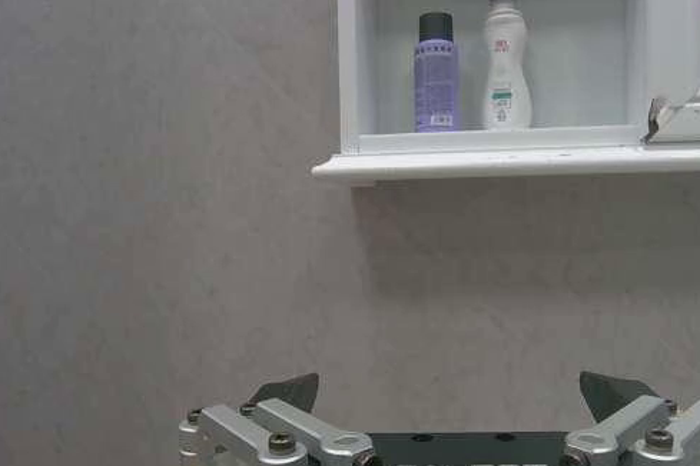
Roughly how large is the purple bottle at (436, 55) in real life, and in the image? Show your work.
True size: about 11.9 cm
Opposite edges: (436, 13), (436, 130)
Size in pixels = 130 - 13 = 117 px
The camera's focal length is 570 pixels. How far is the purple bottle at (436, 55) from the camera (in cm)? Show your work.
Distance from the camera = focal length * true size / size in pixels = 570 * 11.9 / 117 = 58.0 cm
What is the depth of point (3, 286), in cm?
68.4
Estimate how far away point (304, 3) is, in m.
0.64
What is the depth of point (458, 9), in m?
0.63
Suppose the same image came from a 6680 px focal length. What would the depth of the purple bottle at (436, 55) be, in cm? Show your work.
Distance from the camera = focal length * true size / size in pixels = 6680 * 11.9 / 117 = 679.4 cm
